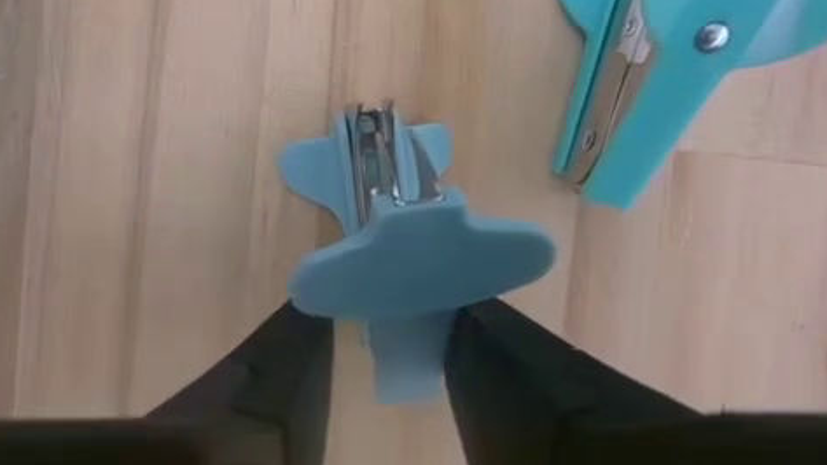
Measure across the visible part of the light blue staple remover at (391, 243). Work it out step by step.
Physical size ~ 2.6 cm
Edge pixels: (314, 316), (452, 187)
Size in the image = sqrt((452 - 314)**2 + (316 - 187)**2) = 189 px
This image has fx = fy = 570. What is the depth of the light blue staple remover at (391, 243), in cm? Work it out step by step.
Distance from the camera = focal length * physical size / size in the image = 570 * 2.6 / 189 = 7.8 cm
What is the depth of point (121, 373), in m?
0.118
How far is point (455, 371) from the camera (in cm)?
9.3
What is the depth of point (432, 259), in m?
0.078
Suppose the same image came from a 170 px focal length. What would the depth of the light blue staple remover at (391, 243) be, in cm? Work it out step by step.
Distance from the camera = focal length * physical size / size in the image = 170 * 2.6 / 189 = 2.3 cm
